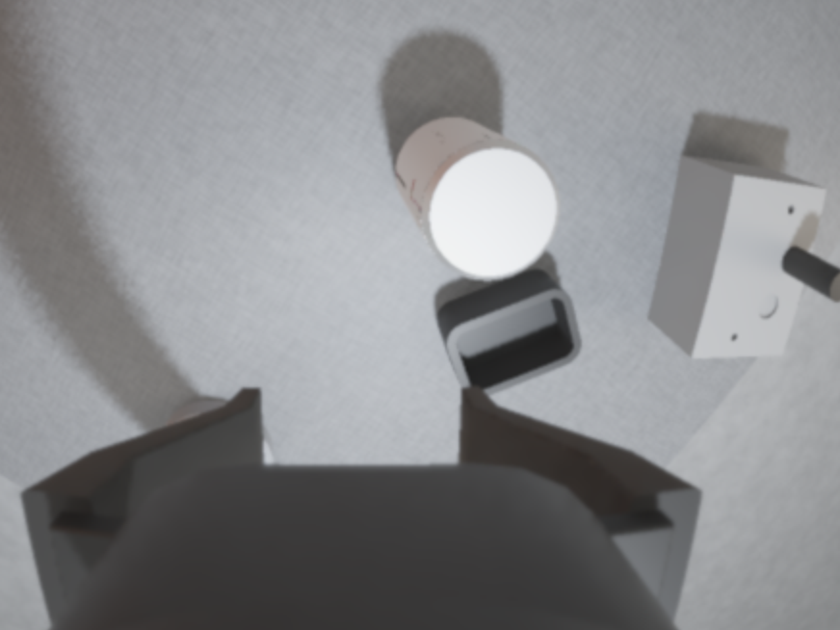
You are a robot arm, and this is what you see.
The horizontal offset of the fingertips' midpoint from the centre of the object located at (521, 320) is 15.8 cm.
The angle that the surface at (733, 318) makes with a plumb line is 90 deg.
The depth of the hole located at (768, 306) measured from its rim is 0.3 cm.
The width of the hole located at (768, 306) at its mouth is 2.0 cm.
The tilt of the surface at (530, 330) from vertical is 89 deg.
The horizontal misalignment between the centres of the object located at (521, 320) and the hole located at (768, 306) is 19.1 cm.
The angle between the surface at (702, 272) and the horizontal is 89 deg.
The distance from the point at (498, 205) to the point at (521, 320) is 16.4 cm.
